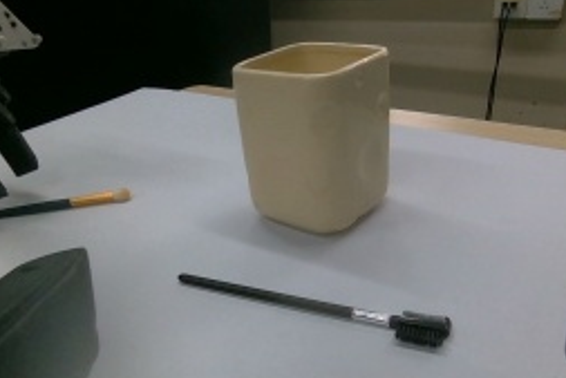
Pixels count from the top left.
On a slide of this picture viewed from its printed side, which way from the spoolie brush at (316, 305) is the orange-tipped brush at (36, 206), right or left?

Left.

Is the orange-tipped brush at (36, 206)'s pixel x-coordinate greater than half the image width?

No.

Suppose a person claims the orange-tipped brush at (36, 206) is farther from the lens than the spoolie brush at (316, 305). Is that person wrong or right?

Right.

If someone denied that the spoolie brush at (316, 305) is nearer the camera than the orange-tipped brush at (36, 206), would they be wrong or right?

Wrong.

